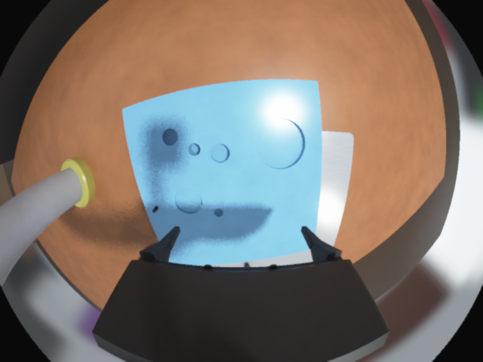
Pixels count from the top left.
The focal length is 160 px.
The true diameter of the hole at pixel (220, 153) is 1.9 centimeters.
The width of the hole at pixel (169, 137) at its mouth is 1.7 centimeters.
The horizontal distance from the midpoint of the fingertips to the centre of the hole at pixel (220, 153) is 5.7 centimeters.
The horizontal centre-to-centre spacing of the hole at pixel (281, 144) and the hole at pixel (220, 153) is 6.1 centimeters.
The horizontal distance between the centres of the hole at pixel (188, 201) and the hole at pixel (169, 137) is 7.0 centimeters.
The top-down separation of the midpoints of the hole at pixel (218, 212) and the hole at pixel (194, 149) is 7.2 centimeters.
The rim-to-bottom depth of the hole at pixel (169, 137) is 0.9 centimeters.
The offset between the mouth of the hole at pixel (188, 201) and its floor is 0.4 centimeters.
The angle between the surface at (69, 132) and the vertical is 90°.
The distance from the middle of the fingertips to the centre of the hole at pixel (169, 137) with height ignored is 9.8 centimeters.
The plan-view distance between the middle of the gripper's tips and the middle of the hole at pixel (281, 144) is 7.7 centimeters.
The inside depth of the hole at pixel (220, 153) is 0.7 centimeters.
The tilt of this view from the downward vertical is 20°.
